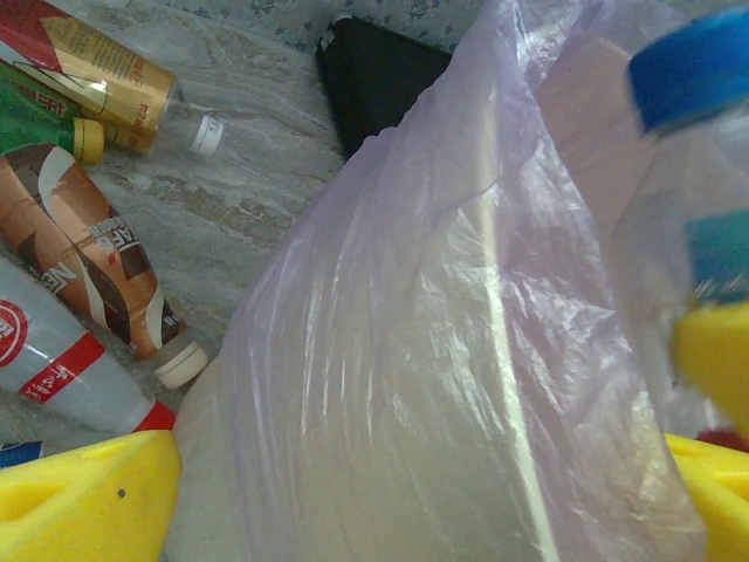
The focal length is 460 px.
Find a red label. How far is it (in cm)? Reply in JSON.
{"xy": [14, 327], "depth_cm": 23.2}
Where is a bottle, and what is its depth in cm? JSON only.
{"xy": [59, 221], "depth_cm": 25.7}
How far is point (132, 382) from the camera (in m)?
0.283
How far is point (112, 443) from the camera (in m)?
0.082
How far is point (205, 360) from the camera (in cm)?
32.6
